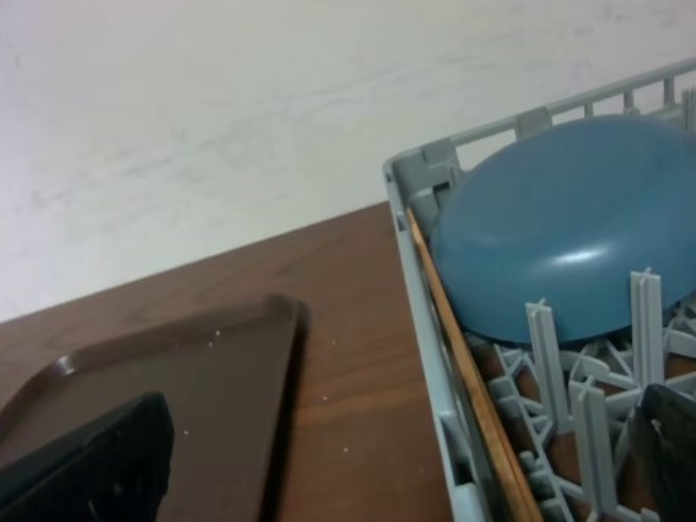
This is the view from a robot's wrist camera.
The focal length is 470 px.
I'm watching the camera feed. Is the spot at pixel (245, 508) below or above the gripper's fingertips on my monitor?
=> below
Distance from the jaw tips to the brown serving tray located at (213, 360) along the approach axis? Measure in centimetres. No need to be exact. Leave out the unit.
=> 28
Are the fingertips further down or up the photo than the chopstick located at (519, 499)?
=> up
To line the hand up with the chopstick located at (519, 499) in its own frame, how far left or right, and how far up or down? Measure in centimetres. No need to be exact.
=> 5 right / 8 down
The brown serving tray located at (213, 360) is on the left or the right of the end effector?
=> left
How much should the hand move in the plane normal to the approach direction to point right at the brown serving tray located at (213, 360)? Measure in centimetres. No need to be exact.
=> 17 left / 19 down
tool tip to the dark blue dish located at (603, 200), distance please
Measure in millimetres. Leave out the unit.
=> 212
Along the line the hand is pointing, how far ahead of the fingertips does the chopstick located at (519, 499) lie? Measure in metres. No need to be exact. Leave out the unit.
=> 0.05
